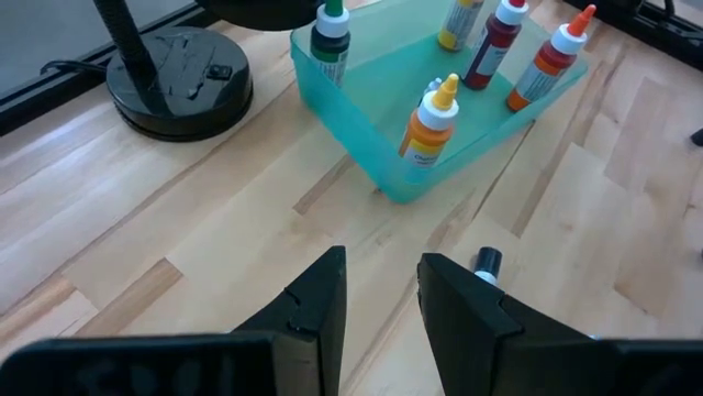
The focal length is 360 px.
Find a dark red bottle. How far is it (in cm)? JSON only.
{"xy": [495, 44], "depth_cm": 36.0}
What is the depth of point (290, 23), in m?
0.288
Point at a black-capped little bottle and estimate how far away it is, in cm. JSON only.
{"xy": [487, 262], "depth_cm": 29.0}
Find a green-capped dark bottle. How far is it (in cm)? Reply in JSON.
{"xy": [328, 35], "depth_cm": 29.6}
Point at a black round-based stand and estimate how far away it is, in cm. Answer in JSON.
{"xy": [175, 76], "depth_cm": 32.1}
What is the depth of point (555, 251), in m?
0.322
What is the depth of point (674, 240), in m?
0.347
